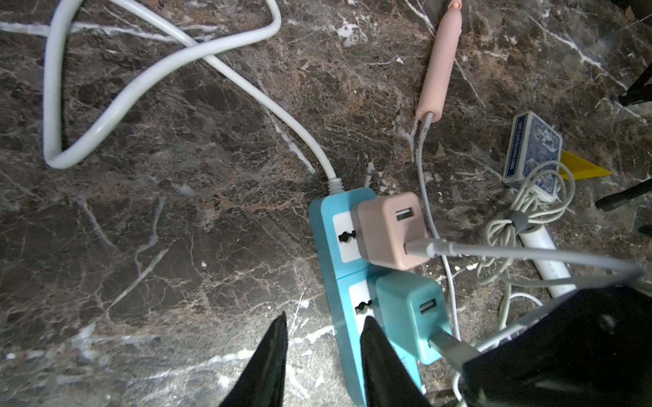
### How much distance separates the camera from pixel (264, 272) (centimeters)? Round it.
In camera coordinates, pixel (264, 272) has a depth of 18 centimeters.

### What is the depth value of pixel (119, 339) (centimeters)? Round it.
From where the picture was taken, pixel (119, 339) is about 14 centimeters away.

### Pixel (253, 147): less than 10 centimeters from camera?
No

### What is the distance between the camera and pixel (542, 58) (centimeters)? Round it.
Pixel (542, 58) appears at a camera distance of 34 centimeters.

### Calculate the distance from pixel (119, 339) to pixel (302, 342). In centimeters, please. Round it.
Going straight from pixel (119, 339) to pixel (302, 342) covers 12 centimeters.

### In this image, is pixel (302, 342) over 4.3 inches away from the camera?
Yes

